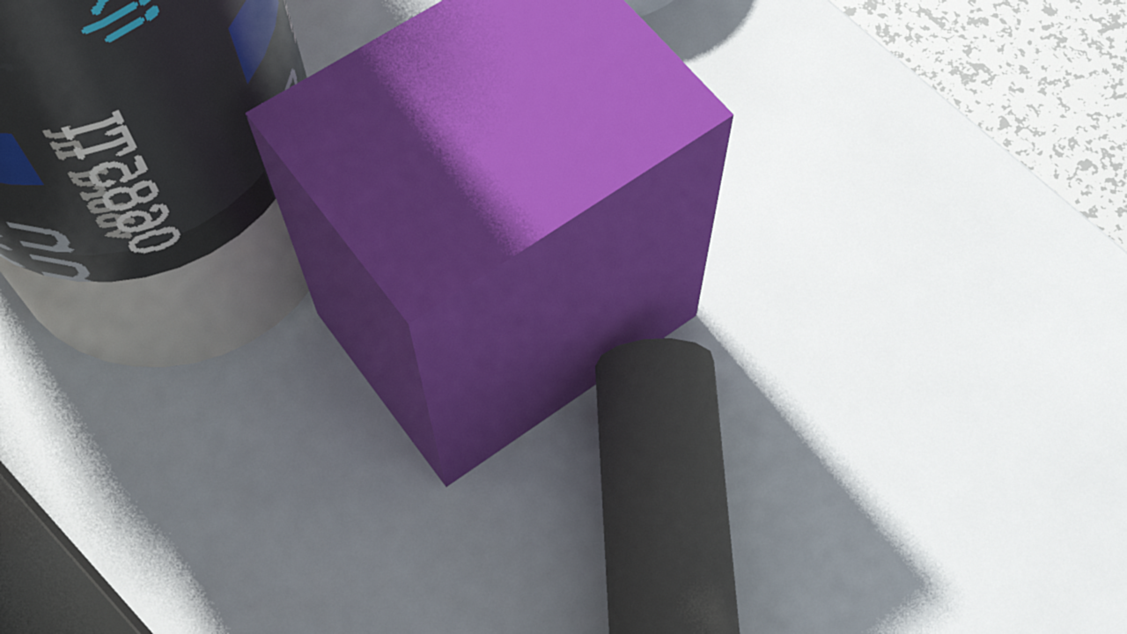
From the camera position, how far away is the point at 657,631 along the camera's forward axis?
254mm

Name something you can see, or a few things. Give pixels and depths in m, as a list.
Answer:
- block [497,207]: 0.233 m

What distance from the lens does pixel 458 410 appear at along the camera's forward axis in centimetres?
26.5

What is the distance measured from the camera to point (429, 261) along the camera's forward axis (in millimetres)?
229

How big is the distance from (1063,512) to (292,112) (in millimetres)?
176

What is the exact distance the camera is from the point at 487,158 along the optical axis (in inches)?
9.35

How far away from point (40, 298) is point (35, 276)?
0.039 feet

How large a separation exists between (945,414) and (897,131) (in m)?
0.073

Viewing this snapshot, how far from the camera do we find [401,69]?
0.246 metres

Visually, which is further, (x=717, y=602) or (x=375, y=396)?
(x=375, y=396)

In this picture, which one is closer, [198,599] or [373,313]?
[373,313]

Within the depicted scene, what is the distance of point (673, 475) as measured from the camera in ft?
0.877

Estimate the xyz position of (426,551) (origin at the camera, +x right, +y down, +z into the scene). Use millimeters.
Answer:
(-28, 48, 287)

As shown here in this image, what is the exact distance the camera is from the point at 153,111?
0.231 metres

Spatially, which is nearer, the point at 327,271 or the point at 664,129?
the point at 664,129

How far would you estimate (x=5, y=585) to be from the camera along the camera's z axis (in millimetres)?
276

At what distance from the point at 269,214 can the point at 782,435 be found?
0.117 metres

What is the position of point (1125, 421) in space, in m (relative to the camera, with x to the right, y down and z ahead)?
(0.121, 0.022, 0.299)
